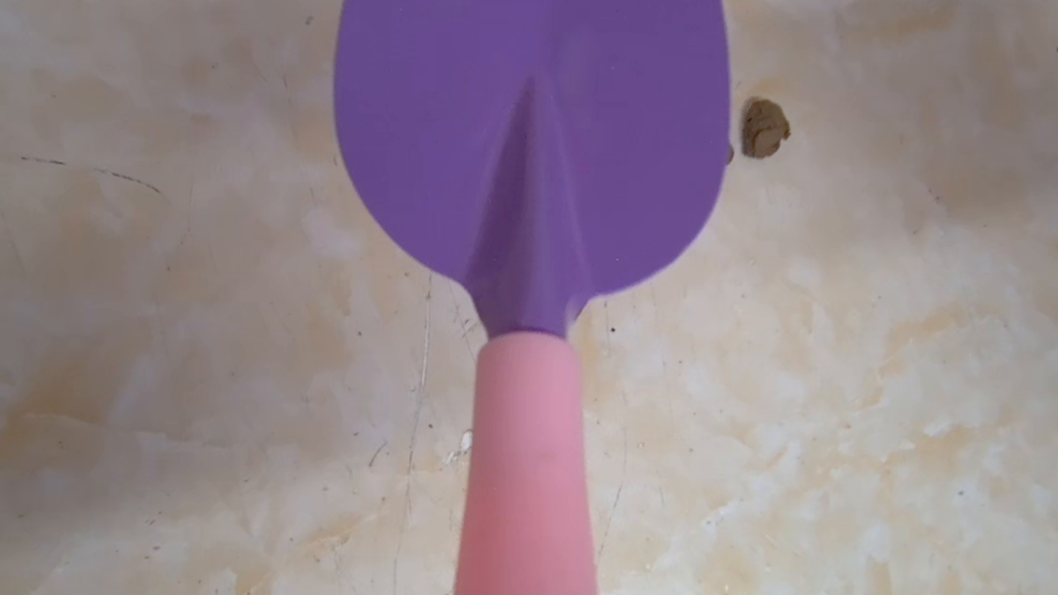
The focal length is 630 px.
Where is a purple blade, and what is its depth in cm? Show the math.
Pixel: (530, 62)
Endpoints: (335, 79), (728, 79)
Span in pixels = 728 - 335 = 393 px
True span ~ 7.1 cm
Depth = focal length * true span / span in pixels = 630 * 7.1 / 393 = 11.4 cm
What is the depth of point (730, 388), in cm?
27.7
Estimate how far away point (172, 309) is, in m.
0.235
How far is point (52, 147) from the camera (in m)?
0.234
